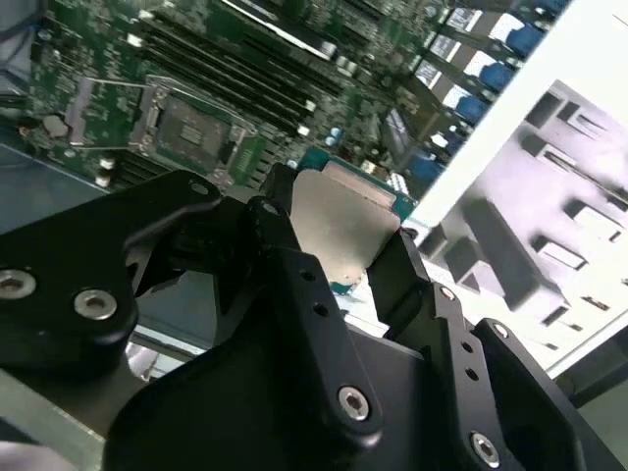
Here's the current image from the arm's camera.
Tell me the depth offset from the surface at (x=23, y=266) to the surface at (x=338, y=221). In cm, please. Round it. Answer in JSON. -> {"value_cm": 8}
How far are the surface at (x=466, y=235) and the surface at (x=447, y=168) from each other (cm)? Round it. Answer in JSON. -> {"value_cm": 23}
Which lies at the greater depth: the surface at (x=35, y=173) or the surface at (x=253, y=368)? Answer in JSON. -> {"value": "surface at (x=35, y=173)"}
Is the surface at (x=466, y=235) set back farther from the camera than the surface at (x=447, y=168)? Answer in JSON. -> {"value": true}
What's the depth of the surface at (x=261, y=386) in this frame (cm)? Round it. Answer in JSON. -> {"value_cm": 7}
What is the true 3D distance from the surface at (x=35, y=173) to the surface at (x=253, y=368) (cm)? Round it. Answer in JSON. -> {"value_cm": 38}
